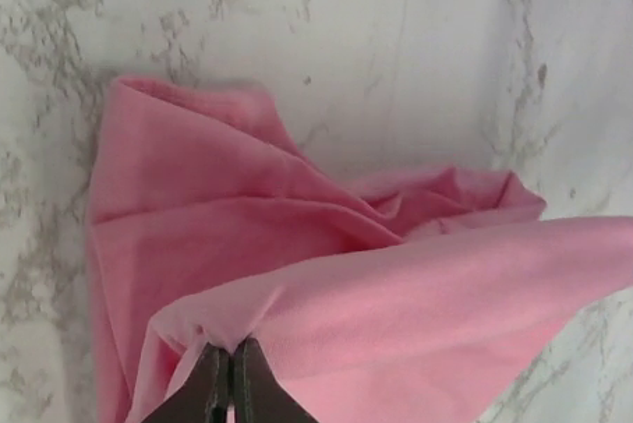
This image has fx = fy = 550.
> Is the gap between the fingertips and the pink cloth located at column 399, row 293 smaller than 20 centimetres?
yes
